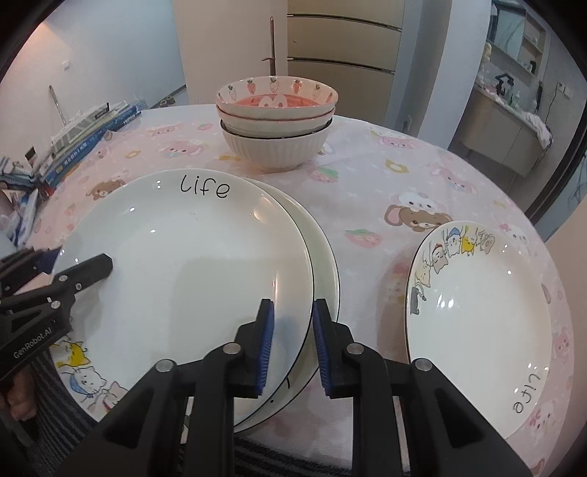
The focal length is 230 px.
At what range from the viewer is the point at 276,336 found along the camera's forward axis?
122 mm

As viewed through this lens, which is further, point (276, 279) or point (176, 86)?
point (176, 86)

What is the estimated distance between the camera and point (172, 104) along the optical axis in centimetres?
229.0

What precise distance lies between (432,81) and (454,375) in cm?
134.8

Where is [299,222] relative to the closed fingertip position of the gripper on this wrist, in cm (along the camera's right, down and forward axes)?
(0.4, -5.4, 3.2)

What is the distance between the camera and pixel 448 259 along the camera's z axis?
169mm

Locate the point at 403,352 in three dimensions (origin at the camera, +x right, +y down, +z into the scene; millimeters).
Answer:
(81, 77, 138)

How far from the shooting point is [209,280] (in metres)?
0.15

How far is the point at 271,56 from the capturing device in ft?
3.17

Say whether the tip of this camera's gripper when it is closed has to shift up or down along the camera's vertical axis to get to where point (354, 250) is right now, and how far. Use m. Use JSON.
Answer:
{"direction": "up", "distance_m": 0.034}

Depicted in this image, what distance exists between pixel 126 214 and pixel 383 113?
3.958 feet

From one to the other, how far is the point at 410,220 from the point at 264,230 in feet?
0.48

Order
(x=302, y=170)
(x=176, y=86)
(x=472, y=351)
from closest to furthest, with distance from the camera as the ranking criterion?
(x=472, y=351), (x=302, y=170), (x=176, y=86)

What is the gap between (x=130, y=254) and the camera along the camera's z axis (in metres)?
0.15

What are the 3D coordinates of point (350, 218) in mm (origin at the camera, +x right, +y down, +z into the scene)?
(53, -27, 205)

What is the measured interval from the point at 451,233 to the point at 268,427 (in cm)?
21.2

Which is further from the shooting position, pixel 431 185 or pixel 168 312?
pixel 431 185

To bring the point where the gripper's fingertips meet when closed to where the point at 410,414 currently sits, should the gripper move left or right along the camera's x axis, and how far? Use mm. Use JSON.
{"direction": "right", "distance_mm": 38}

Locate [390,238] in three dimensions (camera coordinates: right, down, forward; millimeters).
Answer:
(90, -8, 194)

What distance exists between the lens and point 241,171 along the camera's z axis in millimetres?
241

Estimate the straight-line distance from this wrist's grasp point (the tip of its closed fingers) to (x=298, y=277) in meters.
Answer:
0.02

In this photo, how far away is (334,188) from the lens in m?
0.23

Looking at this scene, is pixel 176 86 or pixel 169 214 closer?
pixel 169 214

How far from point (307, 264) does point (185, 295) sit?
3.58 inches

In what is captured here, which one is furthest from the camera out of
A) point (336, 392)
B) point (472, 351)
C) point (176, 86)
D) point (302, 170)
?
point (176, 86)

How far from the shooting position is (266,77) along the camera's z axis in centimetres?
21.5

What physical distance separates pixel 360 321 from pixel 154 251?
0.562 feet
